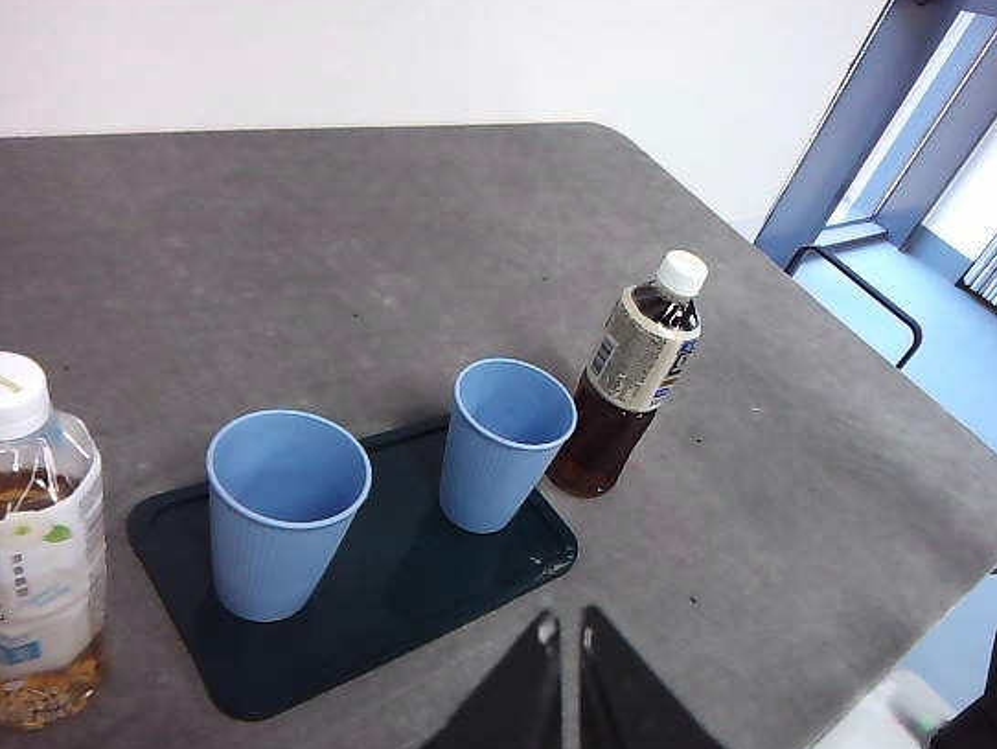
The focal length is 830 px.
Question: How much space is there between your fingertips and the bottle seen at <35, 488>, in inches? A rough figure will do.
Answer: Approximately 11in.

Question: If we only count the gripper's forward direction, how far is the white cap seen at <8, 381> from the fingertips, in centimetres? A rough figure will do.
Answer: Approximately 19cm.

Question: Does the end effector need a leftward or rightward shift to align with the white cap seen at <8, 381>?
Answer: Confirmed: left.

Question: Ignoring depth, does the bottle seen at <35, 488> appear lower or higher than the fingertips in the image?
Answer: In the image, the bottle seen at <35, 488> appears higher than the fingertips.

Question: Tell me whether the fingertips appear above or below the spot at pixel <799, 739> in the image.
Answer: In the image, the fingertips are above the spot at pixel <799, 739>.

